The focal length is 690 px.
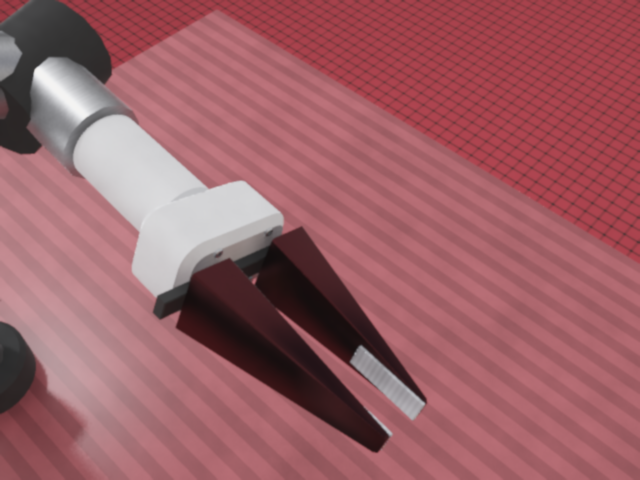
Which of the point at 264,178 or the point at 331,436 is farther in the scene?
the point at 264,178

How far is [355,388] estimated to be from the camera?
1.983 feet

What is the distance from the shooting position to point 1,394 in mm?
566

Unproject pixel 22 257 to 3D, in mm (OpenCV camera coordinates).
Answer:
(-298, 18, 687)

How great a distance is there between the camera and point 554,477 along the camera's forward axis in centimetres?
55.9

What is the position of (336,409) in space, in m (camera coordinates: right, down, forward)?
(0.007, 0.071, 0.289)

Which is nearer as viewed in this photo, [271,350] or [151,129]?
[271,350]

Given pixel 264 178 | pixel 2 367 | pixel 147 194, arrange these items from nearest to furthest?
1. pixel 147 194
2. pixel 2 367
3. pixel 264 178

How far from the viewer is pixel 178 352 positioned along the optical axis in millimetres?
624

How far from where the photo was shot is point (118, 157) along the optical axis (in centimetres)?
34.8

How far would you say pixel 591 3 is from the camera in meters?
2.531

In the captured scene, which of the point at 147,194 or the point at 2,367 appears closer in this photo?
the point at 147,194

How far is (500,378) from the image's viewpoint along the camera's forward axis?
61.2 cm

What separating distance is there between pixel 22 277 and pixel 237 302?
1.489 feet

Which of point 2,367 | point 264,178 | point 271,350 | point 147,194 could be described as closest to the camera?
point 271,350

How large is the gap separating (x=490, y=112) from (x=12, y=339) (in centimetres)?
183.6

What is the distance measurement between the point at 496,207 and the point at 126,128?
47.3 cm

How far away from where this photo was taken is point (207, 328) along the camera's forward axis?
308mm

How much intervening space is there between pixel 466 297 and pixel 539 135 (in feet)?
5.197

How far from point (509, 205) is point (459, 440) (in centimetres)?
27.3

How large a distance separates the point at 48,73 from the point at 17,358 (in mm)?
303

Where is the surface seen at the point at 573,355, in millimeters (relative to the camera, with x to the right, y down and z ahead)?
(232, 105, 626)

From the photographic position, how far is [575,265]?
68.8 centimetres
